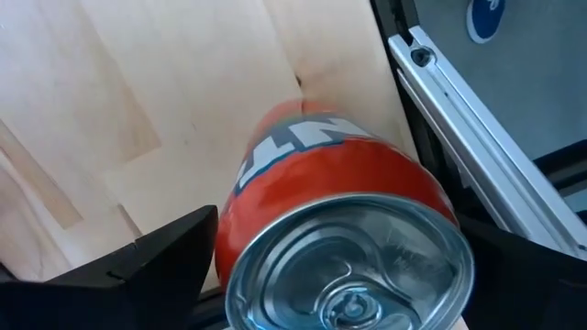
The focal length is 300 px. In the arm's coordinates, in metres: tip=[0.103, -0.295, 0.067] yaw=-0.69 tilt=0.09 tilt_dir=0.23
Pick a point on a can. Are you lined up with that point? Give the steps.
Can: pixel (345, 256)
Spot straight below the gripper: (322, 219)
Gap right in the image: about -0.001 m
Gap up in the image: about 0.009 m (as if seen from straight overhead; perspective puts the point's pixel below the landing spot)
Image right, in the arm's axes = (cos(yaw), sin(yaw)) = (cos(-0.69), sin(-0.69)) = (0.771, -0.637)
Image up, in the arm's axes = (-sin(yaw), cos(yaw)) = (0.637, 0.771)
Move = gap right * image right + gap up * image up = -0.001 * (0.771, -0.637) + 0.009 * (0.637, 0.771) = (0.005, 0.008) m
Target = tip + move = (0.103, -0.295) + (0.005, 0.008) = (0.108, -0.287) m
Distance to move = sqrt(0.005^2 + 0.008^2) = 0.009 m
Lined up (within 0.02 m)? 0.009 < 0.02, so yes
